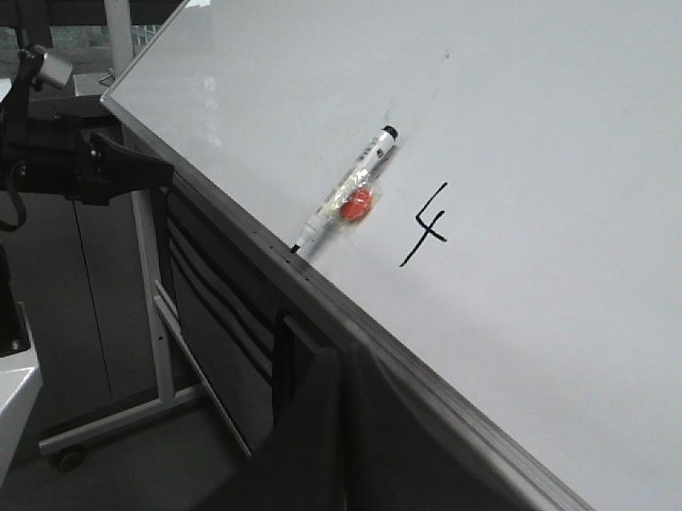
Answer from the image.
(1) Which object, the surface at 351,435 or the surface at 542,477, has more distance to the camera?
Solution: the surface at 542,477
(2) the surface at 232,191 or the surface at 113,174 nearer to camera
Solution: the surface at 113,174
(3) Is the surface at 229,326 less than 120 cm from the camera? True or false?
Solution: true
(4) Pick the farther one: the surface at 256,249 or the surface at 152,63.
Solution: the surface at 152,63
(5) In three-dimensional space, how far apart are the surface at 232,191 and the surface at 256,249?
Solution: 10.3 cm
(6) Give an estimate of the distance between the surface at 542,477 and the surface at 351,435.
Solution: 21.1 cm
